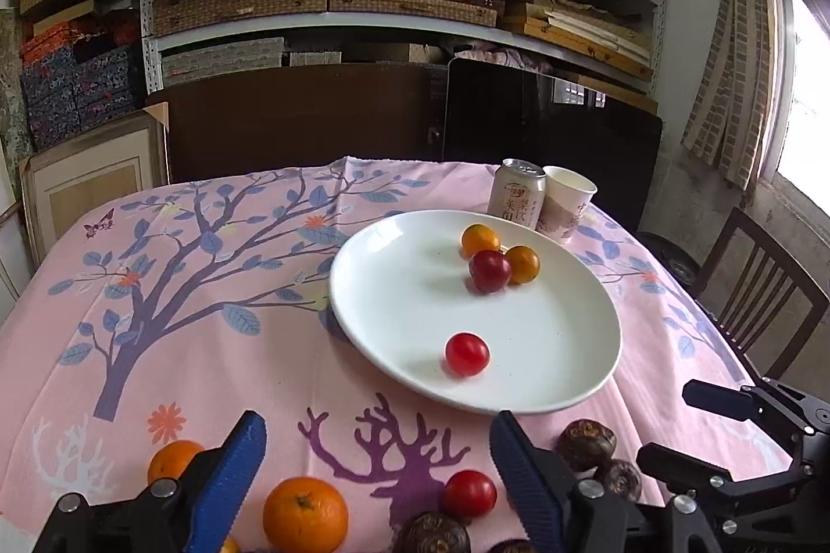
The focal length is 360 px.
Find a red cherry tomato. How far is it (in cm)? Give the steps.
Location: (467, 354)
Edge pixels: (444, 355), (490, 355)
Size in the image = 490 - 444 = 46 px
Physical size ≈ 3.2 cm
Depth = focal length * physical size / size in the image = 360 * 3.2 / 46 = 25.0 cm
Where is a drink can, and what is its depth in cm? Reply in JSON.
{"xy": [517, 193], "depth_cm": 35.8}
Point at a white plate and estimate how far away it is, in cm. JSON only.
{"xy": [382, 268], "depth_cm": 32.7}
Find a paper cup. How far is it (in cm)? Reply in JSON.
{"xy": [565, 204], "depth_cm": 36.3}
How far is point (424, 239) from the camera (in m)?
0.36
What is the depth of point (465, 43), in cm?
89.3
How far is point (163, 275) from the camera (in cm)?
32.6
